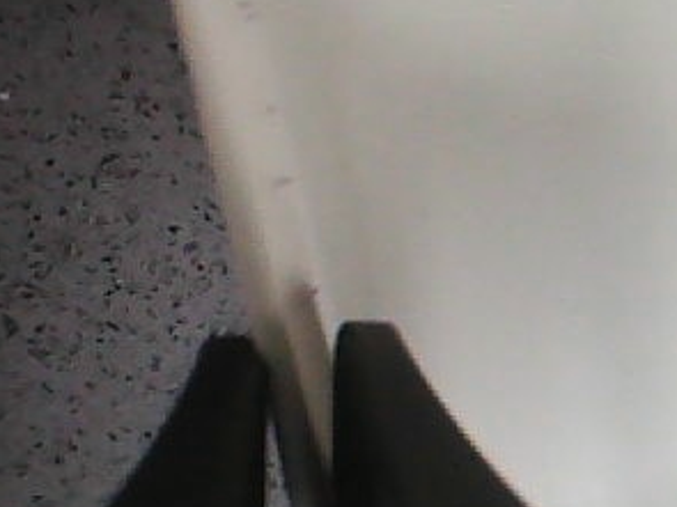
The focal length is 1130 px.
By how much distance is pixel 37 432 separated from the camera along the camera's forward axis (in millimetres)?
228

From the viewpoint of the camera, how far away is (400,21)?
6.13 inches

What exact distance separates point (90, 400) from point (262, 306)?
76 millimetres

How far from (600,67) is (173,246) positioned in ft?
0.34

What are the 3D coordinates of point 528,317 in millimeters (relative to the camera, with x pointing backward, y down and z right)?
(-162, 9, 27)

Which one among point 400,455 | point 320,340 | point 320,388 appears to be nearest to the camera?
point 400,455

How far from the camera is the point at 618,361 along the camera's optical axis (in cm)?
16.3

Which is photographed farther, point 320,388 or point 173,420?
point 320,388

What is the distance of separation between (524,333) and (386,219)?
0.03m

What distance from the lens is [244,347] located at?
111mm

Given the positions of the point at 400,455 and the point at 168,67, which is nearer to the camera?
the point at 400,455

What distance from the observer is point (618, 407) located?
0.536 ft

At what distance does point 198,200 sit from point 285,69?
7.6cm

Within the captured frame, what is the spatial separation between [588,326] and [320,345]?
0.132ft

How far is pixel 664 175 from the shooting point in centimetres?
16.1

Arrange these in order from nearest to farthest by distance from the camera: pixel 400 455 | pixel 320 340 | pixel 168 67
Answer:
pixel 400 455
pixel 320 340
pixel 168 67

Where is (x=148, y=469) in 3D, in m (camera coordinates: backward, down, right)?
(-0.088, 0.016, -0.014)

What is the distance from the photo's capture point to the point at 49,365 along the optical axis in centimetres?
22.7

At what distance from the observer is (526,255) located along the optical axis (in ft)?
0.53

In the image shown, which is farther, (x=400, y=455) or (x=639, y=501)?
(x=639, y=501)

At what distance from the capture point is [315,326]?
156 mm

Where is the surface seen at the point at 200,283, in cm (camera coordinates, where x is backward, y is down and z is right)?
(-23.0, 0.6, -2.8)
